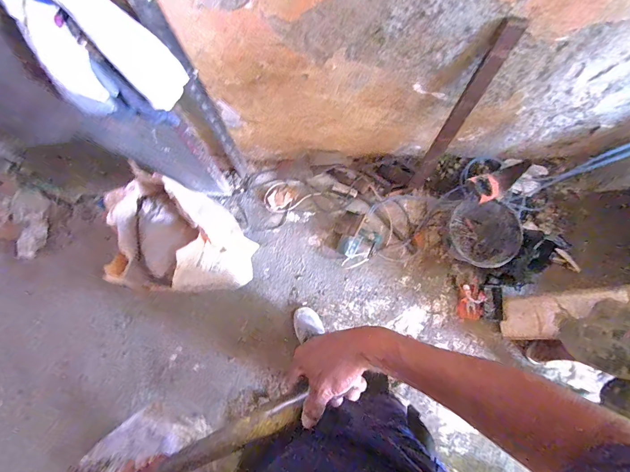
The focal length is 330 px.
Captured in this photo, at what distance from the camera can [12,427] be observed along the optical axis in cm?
130.0

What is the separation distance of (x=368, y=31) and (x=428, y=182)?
0.806 m

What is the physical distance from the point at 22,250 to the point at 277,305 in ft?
3.720

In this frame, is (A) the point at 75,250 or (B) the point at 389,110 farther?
(A) the point at 75,250

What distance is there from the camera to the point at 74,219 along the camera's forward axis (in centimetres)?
143.0

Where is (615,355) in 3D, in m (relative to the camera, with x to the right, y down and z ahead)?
(0.879, 0.348, 0.951)

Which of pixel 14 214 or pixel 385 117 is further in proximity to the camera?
pixel 14 214

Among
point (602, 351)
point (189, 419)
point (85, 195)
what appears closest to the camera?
point (602, 351)

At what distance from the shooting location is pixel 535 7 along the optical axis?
69.4cm

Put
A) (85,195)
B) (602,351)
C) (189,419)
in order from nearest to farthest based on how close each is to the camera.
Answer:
1. (602,351)
2. (189,419)
3. (85,195)

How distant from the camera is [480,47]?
0.813 metres

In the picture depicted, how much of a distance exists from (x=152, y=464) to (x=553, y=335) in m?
1.315

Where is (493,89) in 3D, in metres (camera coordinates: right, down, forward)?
(0.536, -0.441, 0.977)

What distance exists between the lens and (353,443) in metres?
0.408

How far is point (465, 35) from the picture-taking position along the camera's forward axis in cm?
78.4

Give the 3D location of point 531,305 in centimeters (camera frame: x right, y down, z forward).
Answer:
(82.3, 26.4, 123.6)

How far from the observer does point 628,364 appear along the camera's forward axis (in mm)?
916

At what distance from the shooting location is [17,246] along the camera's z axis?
1.413m

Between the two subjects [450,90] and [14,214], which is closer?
[450,90]

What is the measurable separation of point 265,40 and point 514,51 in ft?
2.061

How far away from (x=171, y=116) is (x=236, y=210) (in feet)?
2.083

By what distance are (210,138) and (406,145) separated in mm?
806

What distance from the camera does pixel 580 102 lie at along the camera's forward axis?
1.049 meters
